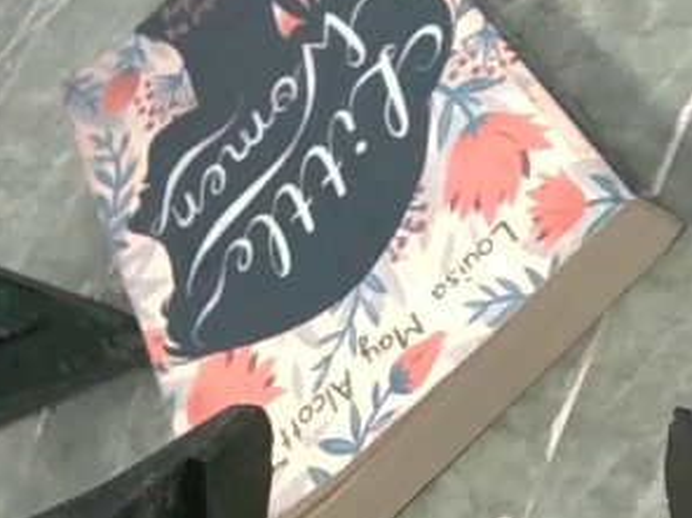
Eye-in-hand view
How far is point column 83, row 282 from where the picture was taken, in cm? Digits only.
41
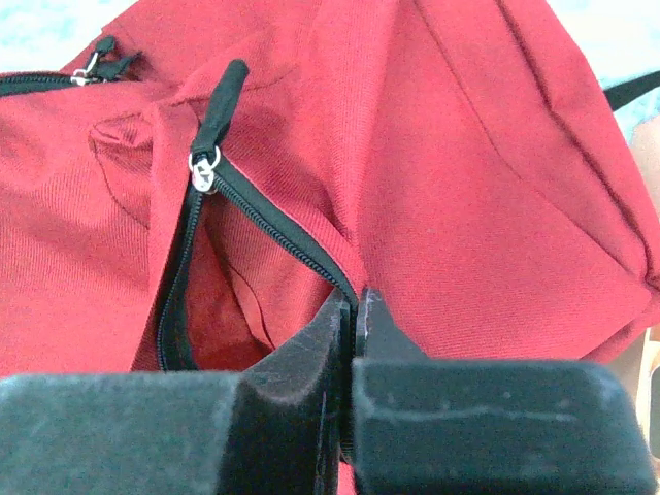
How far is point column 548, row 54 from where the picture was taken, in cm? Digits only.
23
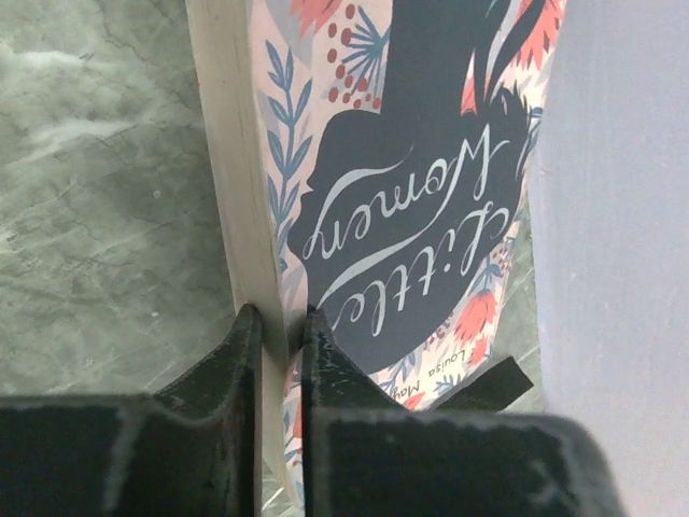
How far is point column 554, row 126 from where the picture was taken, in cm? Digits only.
22
